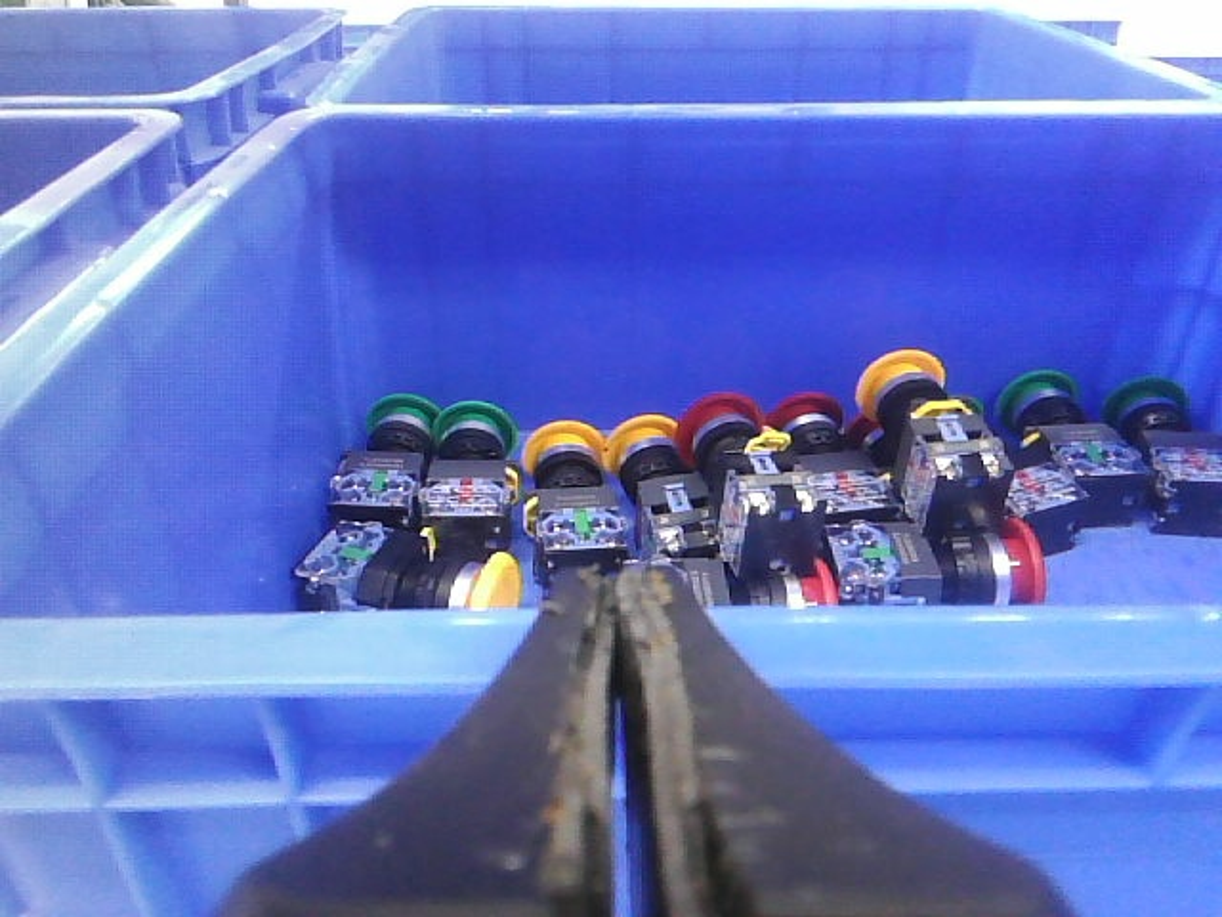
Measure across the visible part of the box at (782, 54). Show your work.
Real size ≈ 41.2 cm
Edge pixels: (352, 57), (1121, 53)
Apparent size = √((1121 - 352)² + (57 - 53)²) = 769 px
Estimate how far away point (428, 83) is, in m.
0.626
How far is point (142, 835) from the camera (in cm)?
15.3
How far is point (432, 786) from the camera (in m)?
0.067
